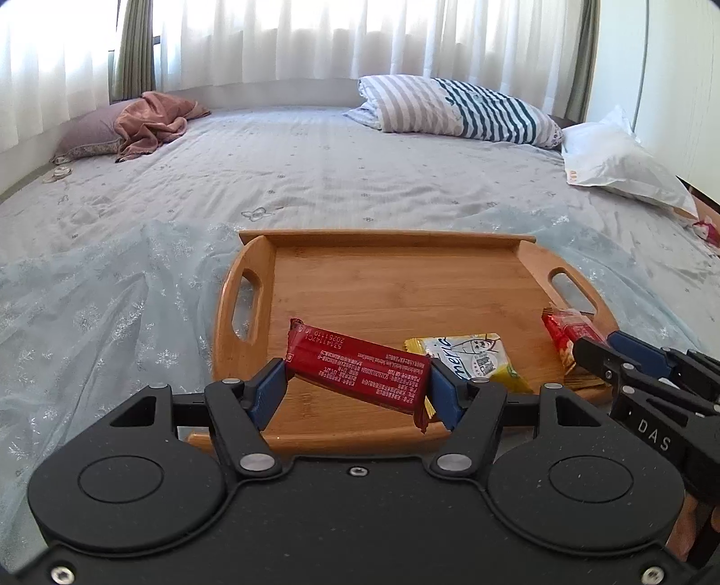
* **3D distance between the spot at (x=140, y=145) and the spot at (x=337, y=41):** 1027 millimeters
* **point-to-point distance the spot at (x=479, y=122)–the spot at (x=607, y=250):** 903 millimeters
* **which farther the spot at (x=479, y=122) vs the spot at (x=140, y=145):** The spot at (x=479, y=122)
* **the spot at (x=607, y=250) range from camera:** 420 millimeters
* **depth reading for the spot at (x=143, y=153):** 733 millimeters
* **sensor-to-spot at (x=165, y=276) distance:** 275 millimeters
